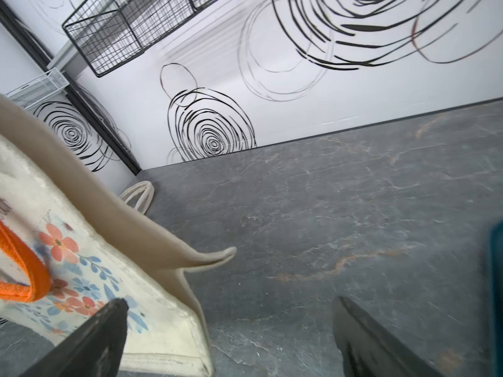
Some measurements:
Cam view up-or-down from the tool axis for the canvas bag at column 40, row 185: up
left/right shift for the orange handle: left: 0.224 meters
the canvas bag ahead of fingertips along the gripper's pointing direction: 0.064 meters
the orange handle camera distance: 0.213 meters
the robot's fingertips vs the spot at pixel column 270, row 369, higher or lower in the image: higher
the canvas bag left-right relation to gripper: left
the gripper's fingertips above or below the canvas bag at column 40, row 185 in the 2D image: below
